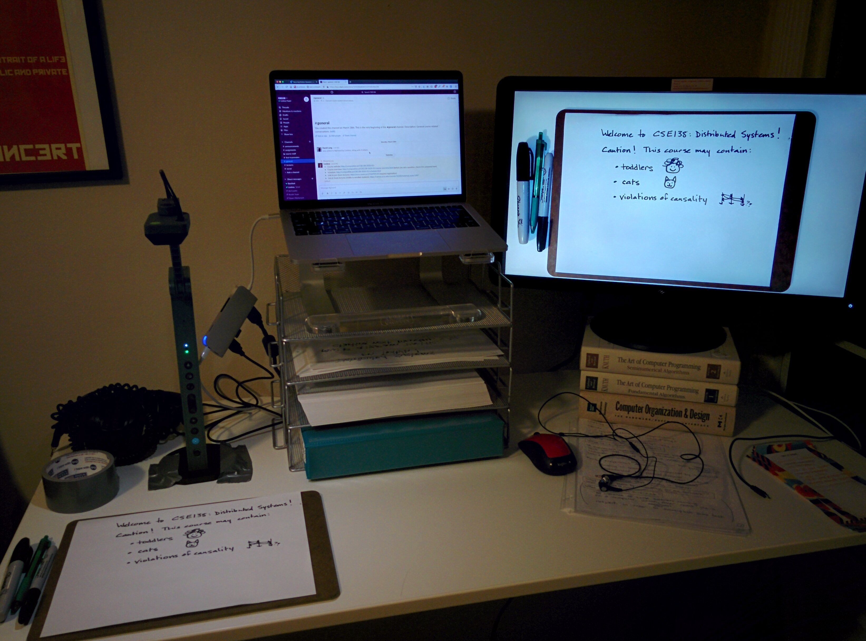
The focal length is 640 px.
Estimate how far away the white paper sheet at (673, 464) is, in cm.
91.4
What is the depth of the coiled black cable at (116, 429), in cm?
97.8
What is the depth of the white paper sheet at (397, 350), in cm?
97.5
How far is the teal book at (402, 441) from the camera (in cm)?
94.9
